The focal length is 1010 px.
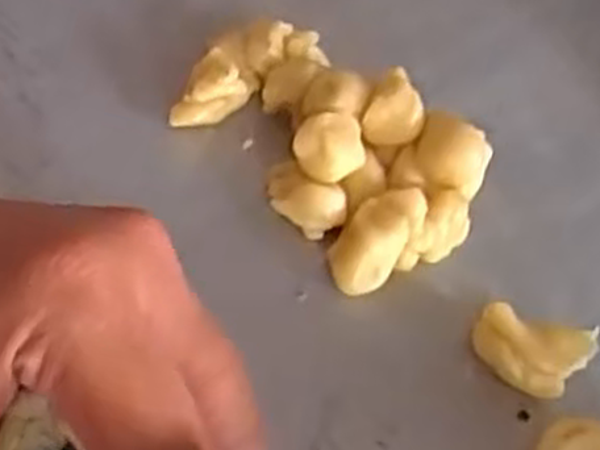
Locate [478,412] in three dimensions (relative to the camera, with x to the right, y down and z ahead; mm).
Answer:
(51, 54, 301)

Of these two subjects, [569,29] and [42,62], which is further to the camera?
[569,29]

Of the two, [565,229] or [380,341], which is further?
[565,229]

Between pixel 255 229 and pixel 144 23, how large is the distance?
3.65 inches

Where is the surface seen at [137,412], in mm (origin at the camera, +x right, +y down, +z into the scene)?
(-33, 38, 201)

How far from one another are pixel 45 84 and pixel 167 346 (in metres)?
0.162

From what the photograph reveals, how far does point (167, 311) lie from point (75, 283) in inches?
0.97

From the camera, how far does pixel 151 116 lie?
1.111 ft

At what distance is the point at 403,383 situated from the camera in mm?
304

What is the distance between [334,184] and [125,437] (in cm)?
13.4

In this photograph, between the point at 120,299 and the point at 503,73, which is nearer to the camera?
the point at 120,299

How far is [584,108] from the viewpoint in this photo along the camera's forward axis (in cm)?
37.3

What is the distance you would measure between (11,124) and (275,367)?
0.122 meters

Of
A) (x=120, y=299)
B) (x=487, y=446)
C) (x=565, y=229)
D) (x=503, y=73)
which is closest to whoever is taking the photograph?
(x=120, y=299)

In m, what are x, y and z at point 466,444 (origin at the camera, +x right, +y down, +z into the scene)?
(0.046, 0.062, 0.296)

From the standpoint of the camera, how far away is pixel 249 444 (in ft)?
0.730

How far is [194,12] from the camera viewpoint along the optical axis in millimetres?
363

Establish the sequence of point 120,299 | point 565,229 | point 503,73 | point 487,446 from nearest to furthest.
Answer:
point 120,299 → point 487,446 → point 565,229 → point 503,73

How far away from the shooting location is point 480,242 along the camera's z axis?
33.1cm

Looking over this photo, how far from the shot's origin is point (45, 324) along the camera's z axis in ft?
0.655

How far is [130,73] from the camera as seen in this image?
0.350 meters

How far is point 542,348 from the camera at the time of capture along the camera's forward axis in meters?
0.295

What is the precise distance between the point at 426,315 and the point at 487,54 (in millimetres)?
119
